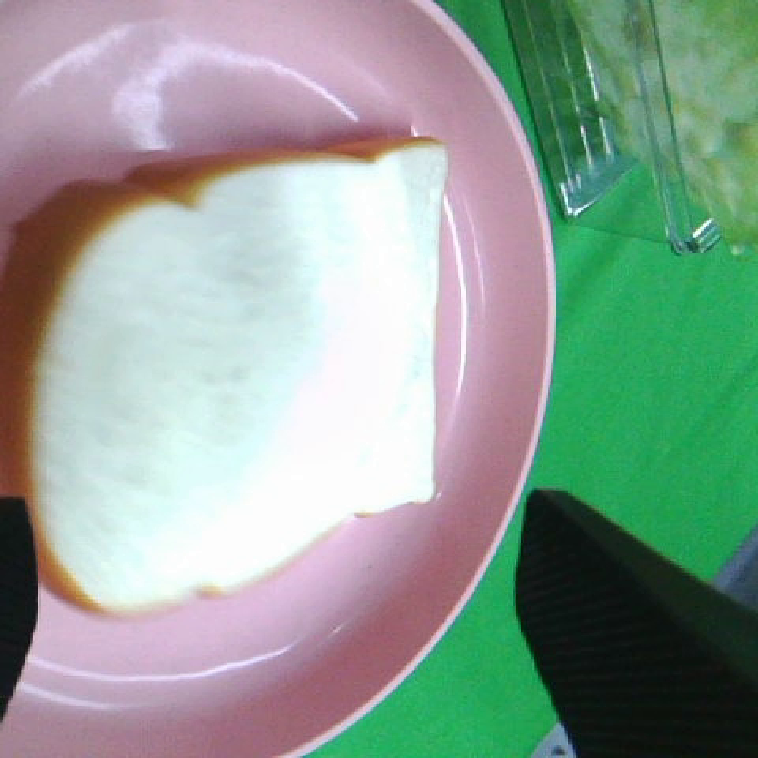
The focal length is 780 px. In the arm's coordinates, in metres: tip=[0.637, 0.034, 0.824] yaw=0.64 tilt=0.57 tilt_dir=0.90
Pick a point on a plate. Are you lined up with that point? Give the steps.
Plate: pixel (19, 98)
Where the gripper would land: (122, 433)
Error right in the picture ~ -0.016 m
Error up in the picture ~ 0.069 m
Picture right, in the arm's axes = (cos(yaw), sin(yaw)) = (cos(0.64), sin(0.64)) = (0.802, 0.597)
Picture up, in the arm's axes = (-sin(yaw), cos(yaw)) = (-0.597, 0.802)
Move = error right * picture right + error up * picture up = -0.016 * (0.802, 0.597) + 0.069 * (-0.597, 0.802) = (-0.054, 0.046) m
Target = tip + move = (0.637, 0.034) + (-0.054, 0.046) = (0.583, 0.080) m
Distance to move = sqrt((-0.054)**2 + 0.046**2) = 0.071 m
Lined up (within 0.02 m)? 0.071 >= 0.02, so no
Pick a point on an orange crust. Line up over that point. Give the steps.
Orange crust: pixel (51, 237)
Where the gripper would land: (122, 433)
Error right in the picture ~ -0.011 m
Error up in the picture ~ 0.042 m
Picture right, in the arm's axes = (cos(yaw), sin(yaw)) = (cos(0.64), sin(0.64)) = (0.802, 0.597)
Picture up, in the arm's axes = (-sin(yaw), cos(yaw)) = (-0.597, 0.802)
Move = error right * picture right + error up * picture up = -0.011 * (0.802, 0.597) + 0.042 * (-0.597, 0.802) = (-0.034, 0.027) m
Target = tip + move = (0.637, 0.034) + (-0.034, 0.027) = (0.603, 0.061) m
Distance to move = sqrt((-0.034)**2 + 0.027**2) = 0.043 m
Lined up before the move (within 0.02 m)? 0.043 >= 0.02, so no
